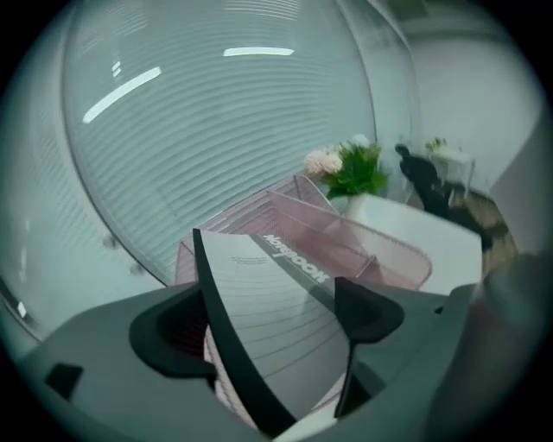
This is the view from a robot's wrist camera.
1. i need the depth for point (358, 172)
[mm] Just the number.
285
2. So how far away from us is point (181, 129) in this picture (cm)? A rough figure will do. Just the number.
20
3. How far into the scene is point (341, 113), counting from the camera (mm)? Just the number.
373
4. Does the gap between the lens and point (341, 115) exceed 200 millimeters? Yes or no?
yes
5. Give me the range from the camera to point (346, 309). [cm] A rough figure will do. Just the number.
7
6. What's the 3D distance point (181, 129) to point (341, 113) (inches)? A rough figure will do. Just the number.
20
